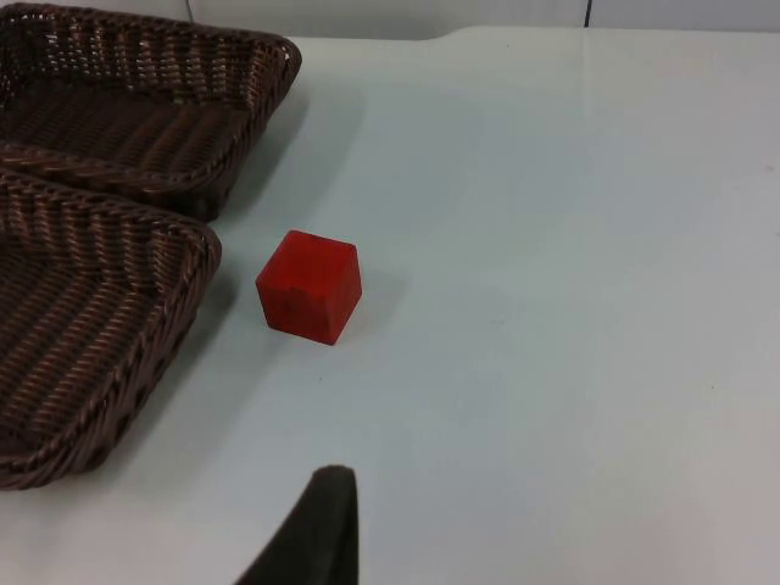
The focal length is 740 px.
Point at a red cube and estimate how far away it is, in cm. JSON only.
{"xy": [310, 287], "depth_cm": 45.6}
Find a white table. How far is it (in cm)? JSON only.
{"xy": [585, 243], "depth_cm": 53.5}
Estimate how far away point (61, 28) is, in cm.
64.8
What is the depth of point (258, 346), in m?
0.490
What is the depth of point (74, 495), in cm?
42.8
